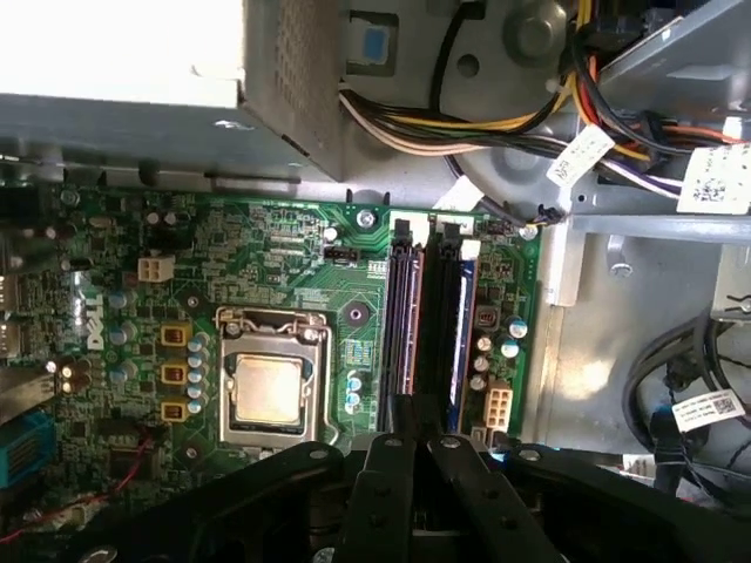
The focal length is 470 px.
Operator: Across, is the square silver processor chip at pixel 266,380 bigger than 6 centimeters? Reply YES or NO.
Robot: NO.
